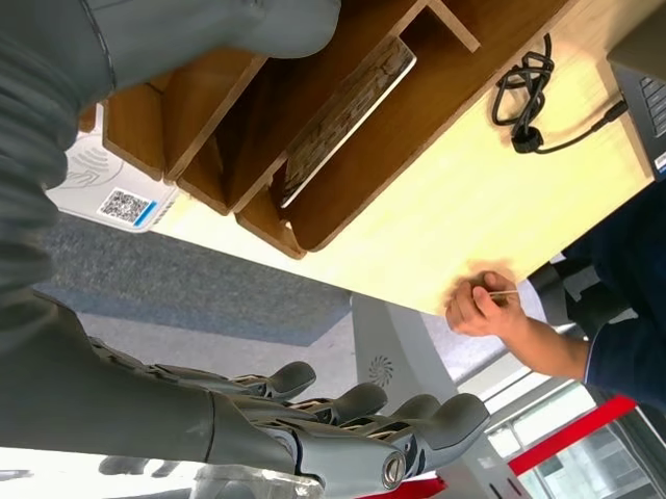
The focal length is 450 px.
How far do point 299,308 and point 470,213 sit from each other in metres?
1.531

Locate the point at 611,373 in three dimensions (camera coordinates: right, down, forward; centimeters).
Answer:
(38.5, 17.2, 59.3)

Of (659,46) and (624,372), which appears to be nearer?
(659,46)

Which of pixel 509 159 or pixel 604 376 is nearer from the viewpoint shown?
pixel 509 159

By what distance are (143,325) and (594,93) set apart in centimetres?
165.3

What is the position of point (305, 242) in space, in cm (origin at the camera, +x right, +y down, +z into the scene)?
(-1.0, -0.3, 17.7)

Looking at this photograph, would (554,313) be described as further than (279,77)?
Yes

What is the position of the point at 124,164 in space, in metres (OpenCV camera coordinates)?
(-0.110, -0.045, 0.243)

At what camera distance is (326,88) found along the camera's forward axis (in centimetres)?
15.1

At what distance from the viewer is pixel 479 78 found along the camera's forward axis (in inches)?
5.53

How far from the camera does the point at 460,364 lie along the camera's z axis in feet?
10.212

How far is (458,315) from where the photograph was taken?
0.553 metres

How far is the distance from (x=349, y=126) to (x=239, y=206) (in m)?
0.066

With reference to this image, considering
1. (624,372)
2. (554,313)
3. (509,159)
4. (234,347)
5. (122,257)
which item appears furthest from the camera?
(234,347)

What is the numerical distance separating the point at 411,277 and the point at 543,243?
180mm

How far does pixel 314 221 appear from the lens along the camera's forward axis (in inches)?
7.00

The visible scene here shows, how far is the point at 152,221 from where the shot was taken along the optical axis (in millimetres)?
280

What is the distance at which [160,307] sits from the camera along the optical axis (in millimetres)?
1629

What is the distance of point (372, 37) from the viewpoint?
5.58 inches

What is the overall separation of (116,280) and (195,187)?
1456 millimetres

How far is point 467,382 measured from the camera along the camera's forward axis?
3.420 metres

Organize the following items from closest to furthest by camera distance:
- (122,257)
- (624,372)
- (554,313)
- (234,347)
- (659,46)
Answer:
(659,46) < (624,372) < (554,313) < (122,257) < (234,347)

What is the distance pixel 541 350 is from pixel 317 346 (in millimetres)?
1716
